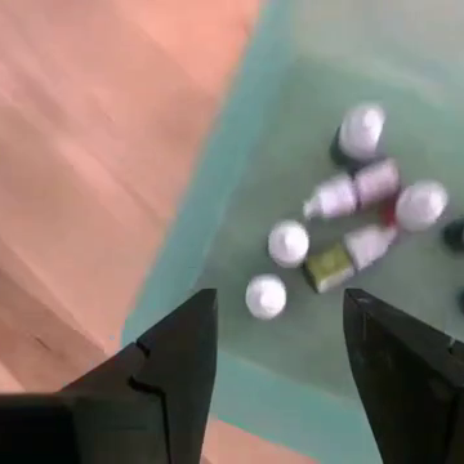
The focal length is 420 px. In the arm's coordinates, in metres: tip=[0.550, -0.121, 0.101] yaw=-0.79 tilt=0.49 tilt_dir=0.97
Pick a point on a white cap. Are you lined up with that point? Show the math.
White cap: pixel (266, 297)
Spot straight below the gripper: (285, 295)
Gap right in the image: about -0.009 m
Gap up in the image: about -0.001 m
Image right, in the arm's axes = (cos(yaw), sin(yaw)) = (cos(-0.79), sin(-0.79)) = (0.704, -0.710)
Image up, in the arm's axes = (-sin(yaw), cos(yaw)) = (0.710, 0.704)
Move = gap right * image right + gap up * image up = -0.009 * (0.704, -0.710) + (-0.001) * (0.710, 0.704) = (-0.007, 0.006) m
New position = tip + move = (0.550, -0.121) + (-0.007, 0.006) = (0.543, -0.115) m
Distance to move = sqrt((-0.007)^2 + 0.006^2) = 0.009 m
Lined up (within 0.02 m)? 0.009 < 0.02, so yes
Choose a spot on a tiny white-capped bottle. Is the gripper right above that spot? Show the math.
Tiny white-capped bottle: pixel (288, 240)
Spot straight below the gripper: (285, 295)
Gap right in the image: about 0.002 m
Gap up in the image: about 0.026 m
Image right, in the arm's axes = (cos(yaw), sin(yaw)) = (cos(-0.79), sin(-0.79)) = (0.704, -0.710)
Image up, in the arm's axes = (-sin(yaw), cos(yaw)) = (0.710, 0.704)
Move = gap right * image right + gap up * image up = 0.002 * (0.704, -0.710) + 0.026 * (0.710, 0.704) = (0.020, 0.017) m
New position = tip + move = (0.550, -0.121) + (0.020, 0.017) = (0.570, -0.104) m
Distance to move = sqrt(0.020^2 + 0.017^2) = 0.026 m
Lined up (within 0.02 m)? 0.026 >= 0.02, so no
